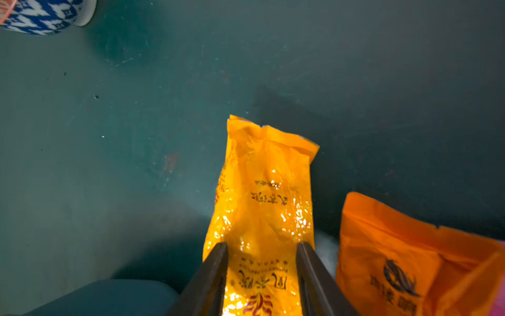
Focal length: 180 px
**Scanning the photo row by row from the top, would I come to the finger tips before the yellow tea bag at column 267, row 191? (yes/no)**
No.

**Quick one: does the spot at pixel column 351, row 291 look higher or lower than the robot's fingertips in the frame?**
The spot at pixel column 351, row 291 is lower in the frame.

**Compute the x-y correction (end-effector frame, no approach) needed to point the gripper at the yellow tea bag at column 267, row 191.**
7 millimetres to the right and 33 millimetres up, then it's aligned.

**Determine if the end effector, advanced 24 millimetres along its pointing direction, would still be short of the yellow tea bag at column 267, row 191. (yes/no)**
No.

